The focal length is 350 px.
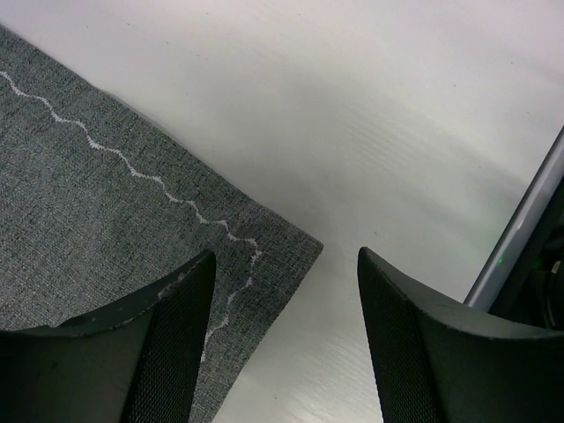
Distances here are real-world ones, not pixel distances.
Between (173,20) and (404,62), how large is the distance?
0.121 meters

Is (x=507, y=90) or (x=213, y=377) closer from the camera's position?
(x=213, y=377)

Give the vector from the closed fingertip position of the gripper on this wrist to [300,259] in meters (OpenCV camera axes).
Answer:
(0.008, 0.003, 0.016)

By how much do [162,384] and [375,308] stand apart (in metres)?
0.070

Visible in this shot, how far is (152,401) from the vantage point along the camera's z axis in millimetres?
84

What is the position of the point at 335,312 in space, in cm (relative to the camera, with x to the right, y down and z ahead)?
(2.3, 4.7, 16.4)

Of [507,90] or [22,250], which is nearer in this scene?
[22,250]

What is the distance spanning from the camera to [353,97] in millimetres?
175

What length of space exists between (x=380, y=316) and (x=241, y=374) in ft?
0.263

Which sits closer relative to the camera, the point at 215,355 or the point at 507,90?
the point at 215,355

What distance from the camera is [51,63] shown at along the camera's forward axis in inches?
6.56

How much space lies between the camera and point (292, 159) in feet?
0.558

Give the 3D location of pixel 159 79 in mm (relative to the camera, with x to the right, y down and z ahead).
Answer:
(-63, -66, 170)

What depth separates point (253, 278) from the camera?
16.3 cm

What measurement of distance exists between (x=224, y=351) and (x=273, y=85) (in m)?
0.130

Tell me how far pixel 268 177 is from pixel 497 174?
0.386 feet

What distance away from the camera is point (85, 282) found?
0.518ft

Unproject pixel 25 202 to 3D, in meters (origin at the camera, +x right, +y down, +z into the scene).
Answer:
(-0.123, -0.005, 0.160)

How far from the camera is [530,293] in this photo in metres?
0.160

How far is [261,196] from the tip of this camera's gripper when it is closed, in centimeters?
3.4

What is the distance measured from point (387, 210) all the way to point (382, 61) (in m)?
0.078

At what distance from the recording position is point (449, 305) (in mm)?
90

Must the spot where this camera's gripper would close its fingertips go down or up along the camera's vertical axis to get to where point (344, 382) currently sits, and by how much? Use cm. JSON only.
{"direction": "down", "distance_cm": 6.0}

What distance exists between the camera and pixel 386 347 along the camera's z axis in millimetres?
106

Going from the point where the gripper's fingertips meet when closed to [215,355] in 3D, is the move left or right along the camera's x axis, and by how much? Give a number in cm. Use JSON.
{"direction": "left", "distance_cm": 3.1}
